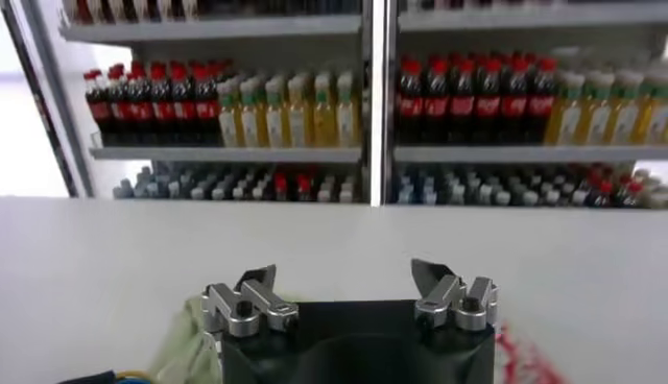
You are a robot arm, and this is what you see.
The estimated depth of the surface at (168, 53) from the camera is 1009 mm.
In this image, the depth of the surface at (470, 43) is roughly 899 mm.
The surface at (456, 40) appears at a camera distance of 896 mm.
